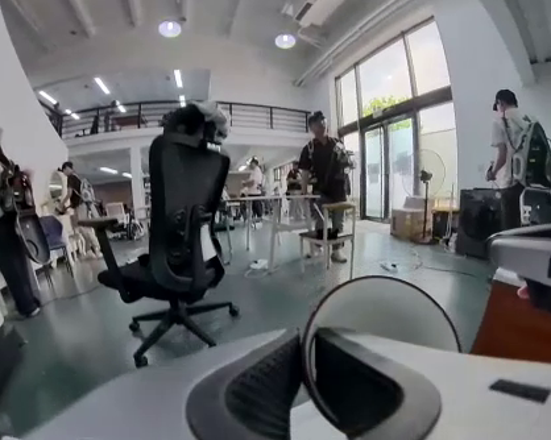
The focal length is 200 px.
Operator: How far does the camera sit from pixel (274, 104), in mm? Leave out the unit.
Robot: 6219
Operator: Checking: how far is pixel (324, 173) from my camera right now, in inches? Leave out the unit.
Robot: 77.1
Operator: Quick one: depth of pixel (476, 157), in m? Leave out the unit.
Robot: 2.126
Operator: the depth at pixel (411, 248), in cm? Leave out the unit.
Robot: 243.7
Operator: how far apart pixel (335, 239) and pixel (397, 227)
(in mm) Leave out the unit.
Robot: 2466
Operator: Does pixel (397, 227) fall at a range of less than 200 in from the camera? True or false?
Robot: True.
